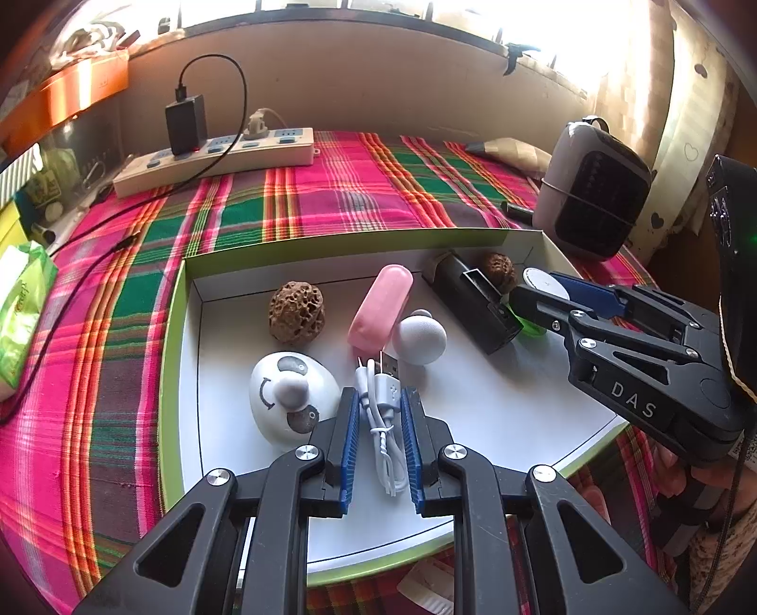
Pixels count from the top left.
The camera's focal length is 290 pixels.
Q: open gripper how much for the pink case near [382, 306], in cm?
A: ~1.8 centimeters
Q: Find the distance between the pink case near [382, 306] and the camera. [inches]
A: ~5.4 inches
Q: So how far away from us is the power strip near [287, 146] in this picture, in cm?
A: ~25.6 centimeters
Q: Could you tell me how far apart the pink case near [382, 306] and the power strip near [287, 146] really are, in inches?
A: ~9.3 inches
